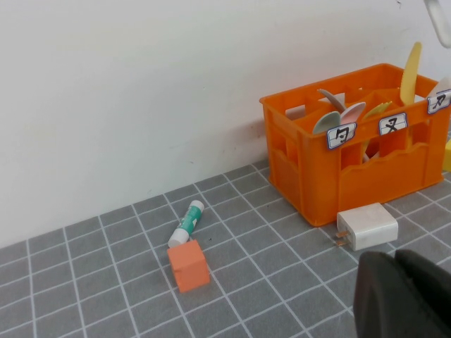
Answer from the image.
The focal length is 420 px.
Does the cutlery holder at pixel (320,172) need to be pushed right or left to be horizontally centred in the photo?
left
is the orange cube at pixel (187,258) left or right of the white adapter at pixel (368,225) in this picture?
left
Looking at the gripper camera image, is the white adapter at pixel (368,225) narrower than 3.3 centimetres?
nope
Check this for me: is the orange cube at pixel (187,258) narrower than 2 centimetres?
nope
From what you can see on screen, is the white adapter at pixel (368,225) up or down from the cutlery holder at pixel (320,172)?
down
